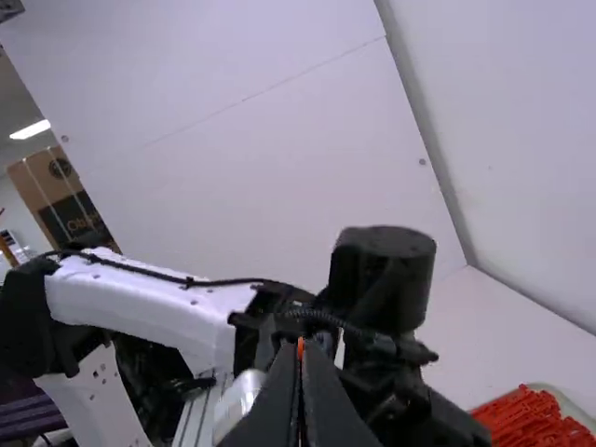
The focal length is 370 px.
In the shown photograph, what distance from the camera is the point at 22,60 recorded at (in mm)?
771

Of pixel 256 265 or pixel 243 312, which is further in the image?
pixel 256 265

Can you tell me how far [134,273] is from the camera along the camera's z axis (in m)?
0.322

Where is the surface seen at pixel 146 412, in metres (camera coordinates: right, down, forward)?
(-0.866, 1.047, 2.056)

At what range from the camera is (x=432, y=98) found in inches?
32.73

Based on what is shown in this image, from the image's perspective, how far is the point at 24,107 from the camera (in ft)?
11.020

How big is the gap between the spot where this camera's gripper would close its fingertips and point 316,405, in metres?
0.033

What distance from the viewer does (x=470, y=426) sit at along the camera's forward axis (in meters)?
0.184

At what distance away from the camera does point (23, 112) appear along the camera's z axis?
3.371 meters

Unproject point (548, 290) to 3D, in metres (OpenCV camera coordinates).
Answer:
(0.485, 0.121, 0.702)

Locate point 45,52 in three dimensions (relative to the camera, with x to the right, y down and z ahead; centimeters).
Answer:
(-54.1, -37.3, 77.0)

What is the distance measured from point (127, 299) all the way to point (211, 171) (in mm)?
583

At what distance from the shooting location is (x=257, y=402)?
6.4 centimetres

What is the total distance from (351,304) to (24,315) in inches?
11.32

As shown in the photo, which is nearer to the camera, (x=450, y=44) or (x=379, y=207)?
(x=450, y=44)

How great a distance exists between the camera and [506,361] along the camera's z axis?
621 millimetres

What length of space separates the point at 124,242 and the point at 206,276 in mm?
208

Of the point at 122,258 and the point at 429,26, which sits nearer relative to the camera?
the point at 122,258

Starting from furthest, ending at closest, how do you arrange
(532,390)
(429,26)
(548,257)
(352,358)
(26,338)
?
(429,26) → (548,257) → (532,390) → (26,338) → (352,358)

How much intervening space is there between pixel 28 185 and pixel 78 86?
240.1 cm

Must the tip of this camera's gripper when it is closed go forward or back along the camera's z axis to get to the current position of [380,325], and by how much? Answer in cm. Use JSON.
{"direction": "forward", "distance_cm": 14.4}

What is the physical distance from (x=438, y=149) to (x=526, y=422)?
0.620 meters

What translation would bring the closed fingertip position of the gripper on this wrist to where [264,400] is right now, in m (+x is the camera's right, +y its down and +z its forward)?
(-0.007, -0.004, -0.031)

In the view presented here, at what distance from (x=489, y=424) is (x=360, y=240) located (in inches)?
17.35

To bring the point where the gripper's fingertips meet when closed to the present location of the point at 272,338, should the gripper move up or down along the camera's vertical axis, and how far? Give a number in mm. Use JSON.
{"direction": "down", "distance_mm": 24}

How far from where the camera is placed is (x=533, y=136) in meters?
0.578

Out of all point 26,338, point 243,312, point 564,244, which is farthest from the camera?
point 564,244
